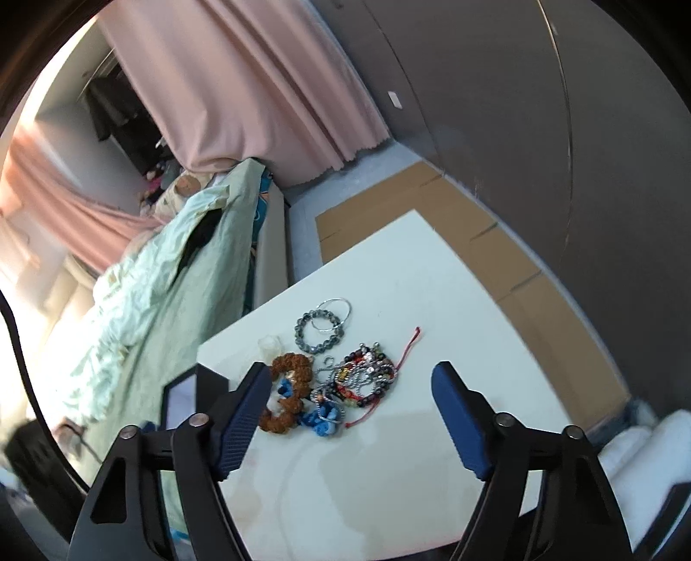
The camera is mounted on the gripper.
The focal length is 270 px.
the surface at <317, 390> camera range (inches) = 10.0
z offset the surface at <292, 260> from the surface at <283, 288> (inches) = 13.3
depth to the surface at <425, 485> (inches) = 6.5
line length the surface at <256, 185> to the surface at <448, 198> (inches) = 35.3
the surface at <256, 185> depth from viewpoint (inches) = 46.3
